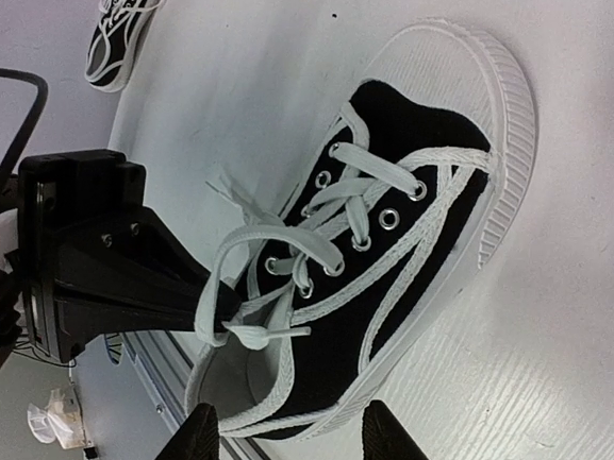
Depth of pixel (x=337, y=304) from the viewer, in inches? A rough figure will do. around 5 in
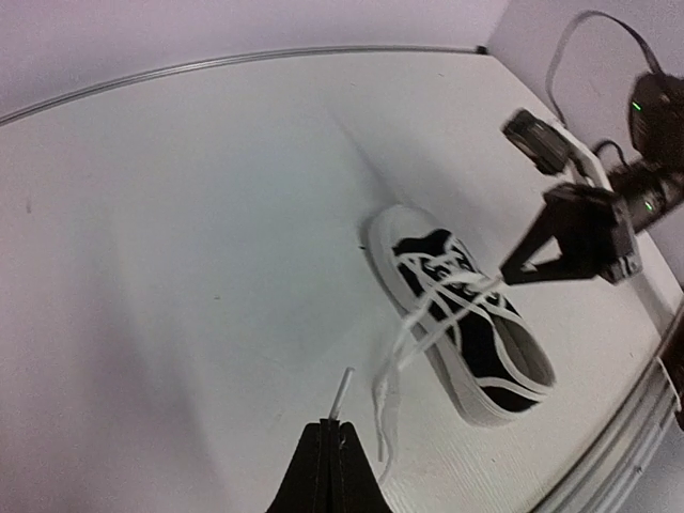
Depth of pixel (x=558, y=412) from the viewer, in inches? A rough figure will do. around 13 in
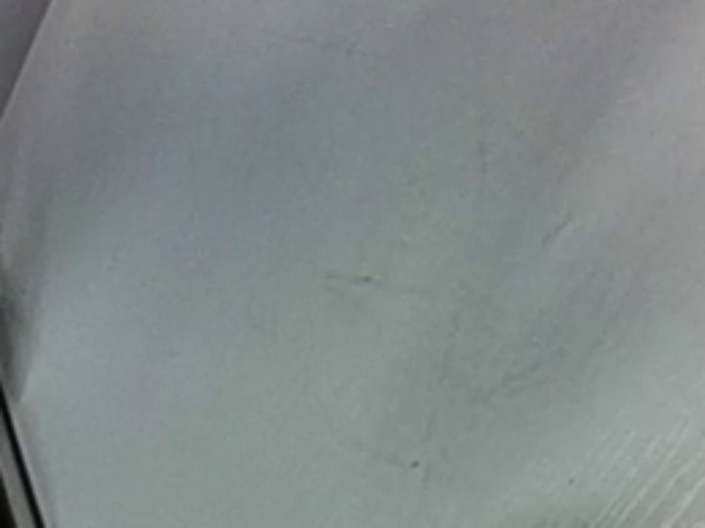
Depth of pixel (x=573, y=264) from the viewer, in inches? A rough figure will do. around 8 in
